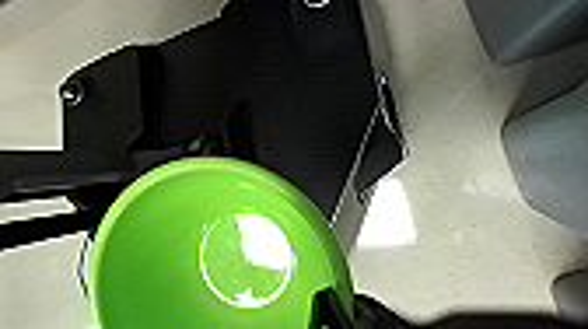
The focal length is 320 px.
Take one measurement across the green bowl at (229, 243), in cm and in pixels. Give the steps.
Physical size: about 12.0 cm
Endpoints: (96, 243), (334, 243)
Apparent size = 334 - 96 = 238 px
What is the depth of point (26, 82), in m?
1.15
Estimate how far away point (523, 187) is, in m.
0.61
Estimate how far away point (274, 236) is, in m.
0.18
